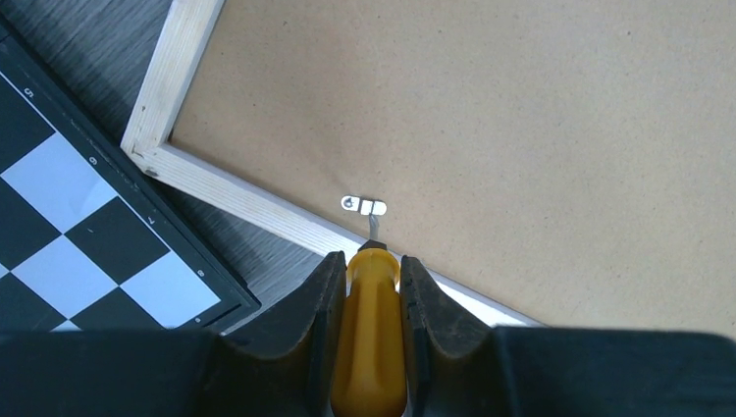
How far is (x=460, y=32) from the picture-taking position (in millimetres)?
188

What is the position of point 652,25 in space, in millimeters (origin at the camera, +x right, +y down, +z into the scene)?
(130, -84, 189)

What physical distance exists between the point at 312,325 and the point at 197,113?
15.0 centimetres

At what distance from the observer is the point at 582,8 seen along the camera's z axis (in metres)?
0.186

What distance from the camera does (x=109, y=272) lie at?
0.211 metres

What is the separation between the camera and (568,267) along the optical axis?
0.237m

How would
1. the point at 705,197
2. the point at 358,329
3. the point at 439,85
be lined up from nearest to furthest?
the point at 358,329
the point at 439,85
the point at 705,197

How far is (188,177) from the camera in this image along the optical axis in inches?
7.86

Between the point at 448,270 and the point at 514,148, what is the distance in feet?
0.244

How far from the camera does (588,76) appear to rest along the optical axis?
19.7 cm

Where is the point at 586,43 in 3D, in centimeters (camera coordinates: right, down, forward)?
(10.0, -7.6, 19.2)

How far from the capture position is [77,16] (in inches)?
7.37

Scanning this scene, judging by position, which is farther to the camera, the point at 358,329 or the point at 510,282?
the point at 510,282

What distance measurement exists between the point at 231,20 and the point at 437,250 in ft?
0.490

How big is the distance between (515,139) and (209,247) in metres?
0.163

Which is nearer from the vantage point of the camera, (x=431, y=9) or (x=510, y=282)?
(x=431, y=9)

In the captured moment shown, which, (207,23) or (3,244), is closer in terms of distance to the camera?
(207,23)

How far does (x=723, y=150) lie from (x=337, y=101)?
200 millimetres

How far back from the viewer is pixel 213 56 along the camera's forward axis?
0.620ft

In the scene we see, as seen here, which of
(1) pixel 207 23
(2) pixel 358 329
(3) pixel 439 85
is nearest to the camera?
(2) pixel 358 329

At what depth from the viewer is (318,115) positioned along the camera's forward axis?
20.2 centimetres

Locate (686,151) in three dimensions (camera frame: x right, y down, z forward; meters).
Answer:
(0.164, -0.029, 0.213)

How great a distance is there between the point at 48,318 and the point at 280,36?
0.185 metres
